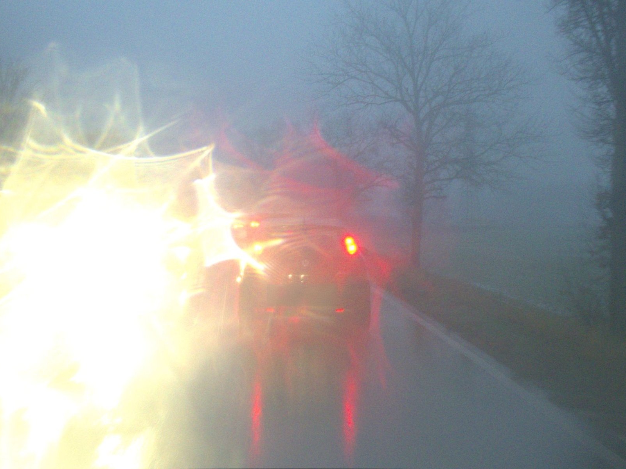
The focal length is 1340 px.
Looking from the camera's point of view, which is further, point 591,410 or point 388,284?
point 388,284

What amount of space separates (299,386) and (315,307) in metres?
0.95

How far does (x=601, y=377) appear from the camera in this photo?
39.9 feet

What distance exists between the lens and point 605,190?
2503cm

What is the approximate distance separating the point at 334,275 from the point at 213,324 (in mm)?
1538

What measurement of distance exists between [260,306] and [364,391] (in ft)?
5.17

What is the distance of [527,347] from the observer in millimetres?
14923

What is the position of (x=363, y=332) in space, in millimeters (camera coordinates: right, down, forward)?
(604, 1156, 15949)

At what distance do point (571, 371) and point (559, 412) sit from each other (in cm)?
210

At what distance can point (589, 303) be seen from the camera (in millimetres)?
25004

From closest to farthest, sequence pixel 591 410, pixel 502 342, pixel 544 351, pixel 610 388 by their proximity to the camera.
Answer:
pixel 591 410 → pixel 610 388 → pixel 544 351 → pixel 502 342

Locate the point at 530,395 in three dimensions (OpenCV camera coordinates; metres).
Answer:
(1.85, 1.37, 11.46)

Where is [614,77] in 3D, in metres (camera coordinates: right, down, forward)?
(5.53, -2.87, 24.67)

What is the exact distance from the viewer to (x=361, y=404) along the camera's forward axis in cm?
1583

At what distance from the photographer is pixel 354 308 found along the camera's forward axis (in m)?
15.9

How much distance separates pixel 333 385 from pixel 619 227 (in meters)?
10.7

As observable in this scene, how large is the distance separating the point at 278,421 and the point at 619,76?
37.1ft

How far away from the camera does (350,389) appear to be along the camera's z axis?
15.9 m

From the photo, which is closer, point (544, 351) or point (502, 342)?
point (544, 351)

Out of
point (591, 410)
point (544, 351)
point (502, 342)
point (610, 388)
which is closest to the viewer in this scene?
point (591, 410)

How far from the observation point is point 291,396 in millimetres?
15829

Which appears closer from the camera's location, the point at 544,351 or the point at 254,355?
the point at 544,351

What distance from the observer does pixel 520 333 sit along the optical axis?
53.4ft
